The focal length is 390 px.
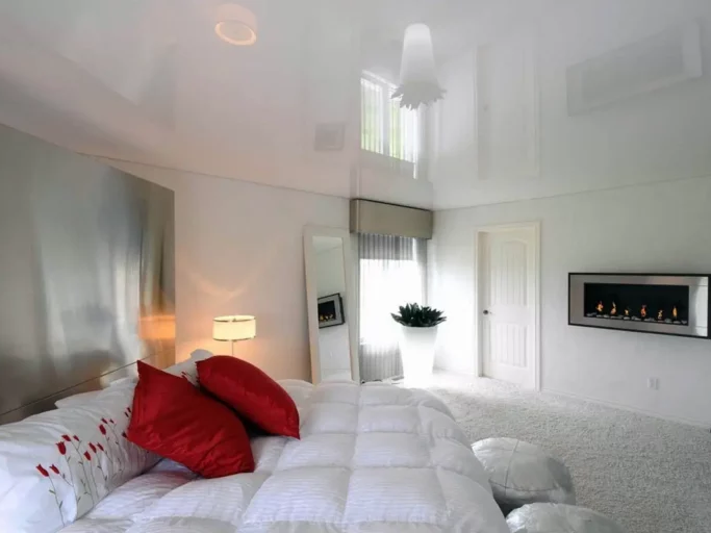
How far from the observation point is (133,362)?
233 centimetres

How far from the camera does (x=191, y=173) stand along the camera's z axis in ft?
10.6

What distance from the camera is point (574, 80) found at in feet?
9.13

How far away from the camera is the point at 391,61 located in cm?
254

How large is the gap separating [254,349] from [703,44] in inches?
155

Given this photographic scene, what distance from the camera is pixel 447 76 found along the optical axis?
289 cm

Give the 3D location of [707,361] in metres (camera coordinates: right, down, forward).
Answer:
(3.17, 0.86, 3.44)

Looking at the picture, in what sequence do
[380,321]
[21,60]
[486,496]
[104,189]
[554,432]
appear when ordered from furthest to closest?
[380,321] > [554,432] > [104,189] > [21,60] > [486,496]

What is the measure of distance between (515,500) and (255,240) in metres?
2.86

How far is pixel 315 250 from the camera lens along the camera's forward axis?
4133 millimetres

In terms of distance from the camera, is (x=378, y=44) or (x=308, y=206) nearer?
(x=378, y=44)

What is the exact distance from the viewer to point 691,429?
11.0 feet

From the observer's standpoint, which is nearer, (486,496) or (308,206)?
(486,496)

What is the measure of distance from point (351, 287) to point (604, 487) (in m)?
2.82

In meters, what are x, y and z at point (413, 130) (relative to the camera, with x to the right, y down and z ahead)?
(0.61, -1.41, 4.02)

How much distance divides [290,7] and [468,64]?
1.50 metres

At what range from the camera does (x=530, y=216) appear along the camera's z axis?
455 centimetres

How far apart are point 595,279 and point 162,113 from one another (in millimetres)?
4154

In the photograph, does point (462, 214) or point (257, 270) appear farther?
point (462, 214)

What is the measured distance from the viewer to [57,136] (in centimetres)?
232

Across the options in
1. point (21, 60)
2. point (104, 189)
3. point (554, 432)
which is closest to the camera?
point (21, 60)

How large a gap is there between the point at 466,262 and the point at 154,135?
12.7 feet

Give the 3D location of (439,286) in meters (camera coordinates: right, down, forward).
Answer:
(1.19, 0.28, 5.44)
